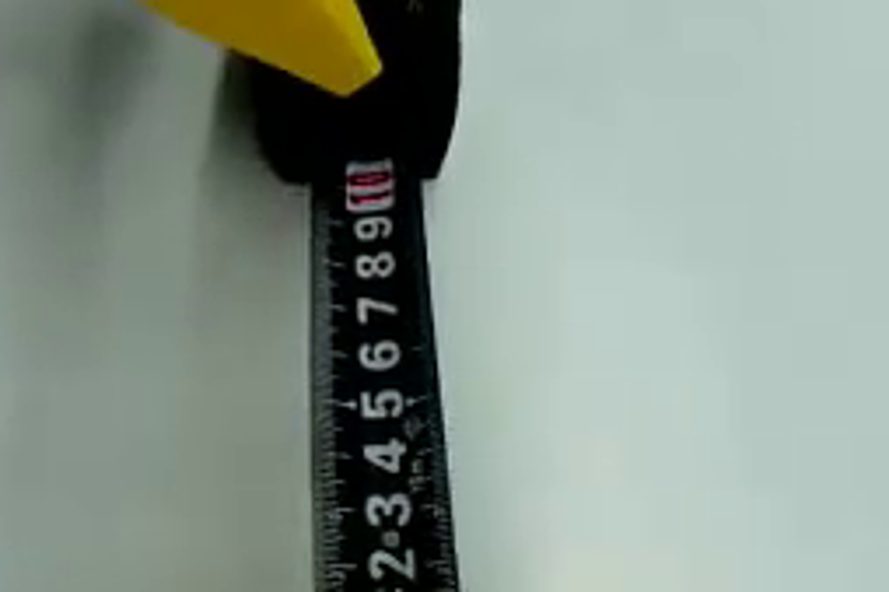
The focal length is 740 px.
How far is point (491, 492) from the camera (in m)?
0.136
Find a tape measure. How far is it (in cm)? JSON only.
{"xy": [386, 572], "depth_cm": 11.7}
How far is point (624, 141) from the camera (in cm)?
17.3
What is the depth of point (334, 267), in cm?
14.5
